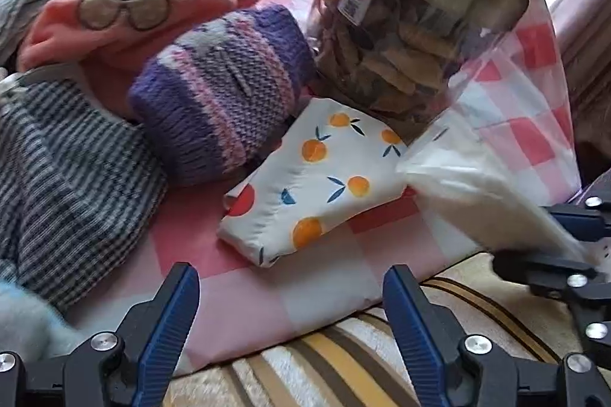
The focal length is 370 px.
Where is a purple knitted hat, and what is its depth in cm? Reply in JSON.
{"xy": [210, 99], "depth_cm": 18.2}
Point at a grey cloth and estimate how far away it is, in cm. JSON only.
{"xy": [70, 183], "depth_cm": 14.6}
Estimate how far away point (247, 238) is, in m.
0.183
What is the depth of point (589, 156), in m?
1.460
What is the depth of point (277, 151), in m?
0.213
